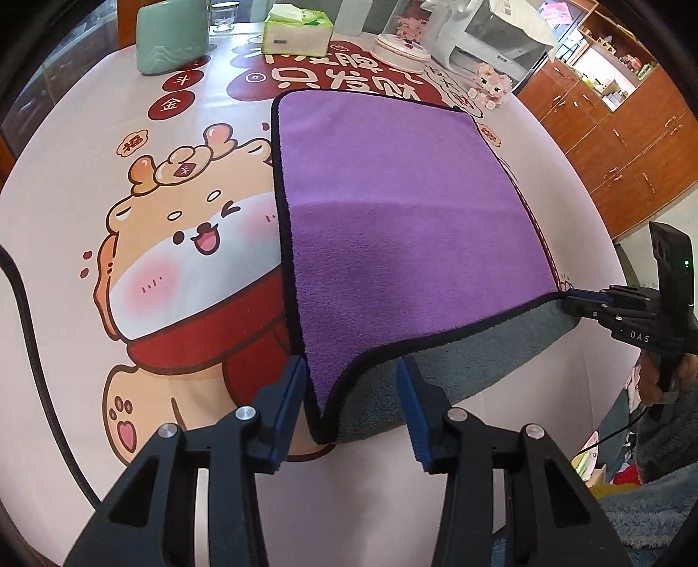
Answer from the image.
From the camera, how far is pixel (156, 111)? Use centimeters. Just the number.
18.1
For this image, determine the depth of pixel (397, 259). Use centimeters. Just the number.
18.6
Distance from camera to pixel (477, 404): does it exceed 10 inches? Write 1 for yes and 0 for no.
0
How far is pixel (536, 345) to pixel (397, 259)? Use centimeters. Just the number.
14.3
